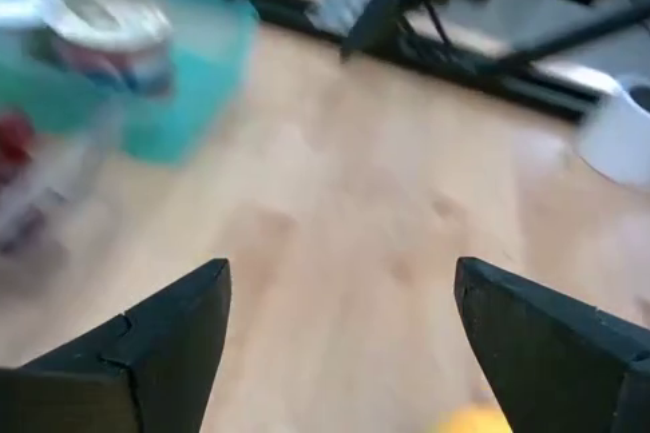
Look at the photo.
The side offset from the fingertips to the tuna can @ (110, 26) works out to fifteen centimetres left.
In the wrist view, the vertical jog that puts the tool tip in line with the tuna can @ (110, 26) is seven centimetres up.
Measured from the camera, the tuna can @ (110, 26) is thirty-one centimetres away.
